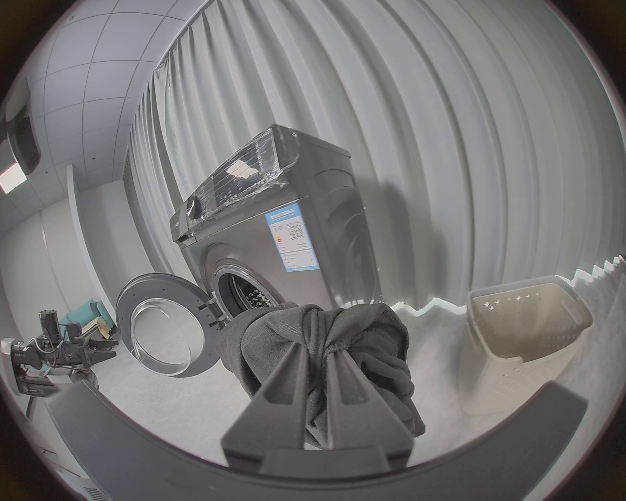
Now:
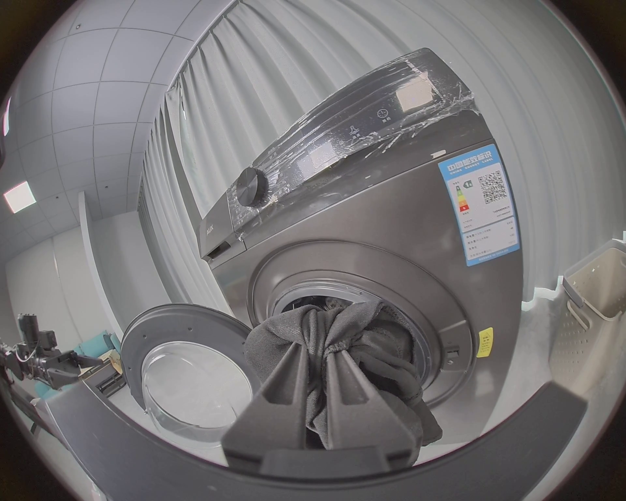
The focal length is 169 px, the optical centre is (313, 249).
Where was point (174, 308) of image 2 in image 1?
[155, 276]
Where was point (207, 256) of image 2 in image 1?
[177, 241]
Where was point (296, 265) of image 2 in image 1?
[220, 254]
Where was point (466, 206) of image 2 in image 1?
[280, 239]
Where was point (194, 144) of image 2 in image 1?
[177, 126]
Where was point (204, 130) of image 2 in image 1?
[186, 115]
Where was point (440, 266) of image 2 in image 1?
[275, 268]
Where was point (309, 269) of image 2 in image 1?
[226, 258]
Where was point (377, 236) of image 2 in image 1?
[246, 247]
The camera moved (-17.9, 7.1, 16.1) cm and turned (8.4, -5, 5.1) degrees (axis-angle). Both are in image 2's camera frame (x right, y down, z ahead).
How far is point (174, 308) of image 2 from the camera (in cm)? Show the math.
Same point in image 1: (155, 276)
Lens distortion: too large to triangulate
Estimated depth ≈ 30.9 cm
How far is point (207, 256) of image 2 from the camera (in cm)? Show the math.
Same point in image 1: (177, 241)
Lens distortion: too large to triangulate
Estimated depth ≈ 39.6 cm
